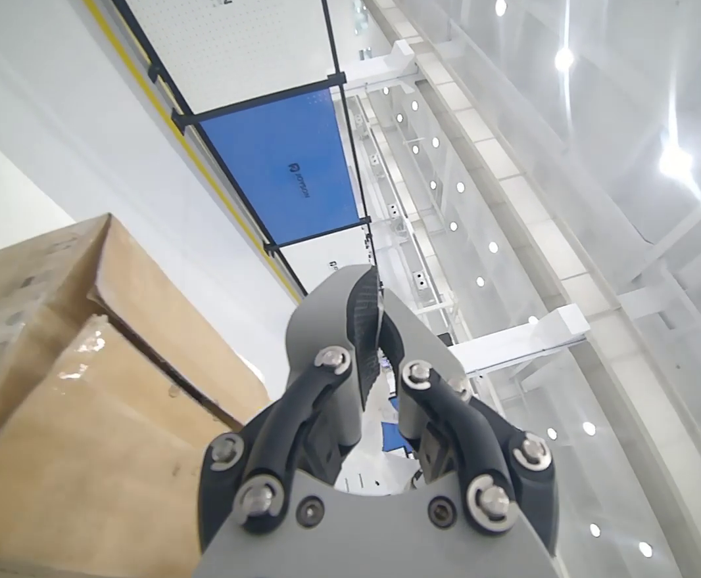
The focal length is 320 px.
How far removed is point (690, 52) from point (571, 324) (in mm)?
3632

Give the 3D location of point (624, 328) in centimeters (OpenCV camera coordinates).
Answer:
(374.1, 54.9, 388.6)

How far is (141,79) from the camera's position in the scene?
1.851m

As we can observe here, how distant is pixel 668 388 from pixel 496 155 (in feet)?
15.941

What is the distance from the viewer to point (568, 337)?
4569 mm

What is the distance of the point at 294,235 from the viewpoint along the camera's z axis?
11.374ft

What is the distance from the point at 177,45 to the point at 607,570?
858.3 cm

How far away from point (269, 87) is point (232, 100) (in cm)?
27.3

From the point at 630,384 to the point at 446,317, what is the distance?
4208 millimetres

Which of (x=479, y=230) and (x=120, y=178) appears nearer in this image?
(x=120, y=178)

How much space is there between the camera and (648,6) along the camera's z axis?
255.0 centimetres

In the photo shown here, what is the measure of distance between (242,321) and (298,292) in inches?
78.61

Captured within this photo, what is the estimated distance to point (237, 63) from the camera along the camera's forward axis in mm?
1969

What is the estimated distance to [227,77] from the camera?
6.654ft

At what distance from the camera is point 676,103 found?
102.73 inches

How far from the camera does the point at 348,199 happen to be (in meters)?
3.160

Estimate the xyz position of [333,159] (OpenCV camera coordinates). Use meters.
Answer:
(-0.148, -1.121, 2.723)

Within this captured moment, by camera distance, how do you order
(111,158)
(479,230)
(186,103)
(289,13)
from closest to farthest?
(111,158) < (289,13) < (186,103) < (479,230)

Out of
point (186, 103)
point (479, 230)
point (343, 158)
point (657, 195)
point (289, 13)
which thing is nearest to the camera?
point (289, 13)

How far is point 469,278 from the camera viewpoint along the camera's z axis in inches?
299.03

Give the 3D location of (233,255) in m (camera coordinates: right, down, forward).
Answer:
(-0.932, -0.267, 2.587)

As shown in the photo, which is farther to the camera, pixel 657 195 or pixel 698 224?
pixel 657 195
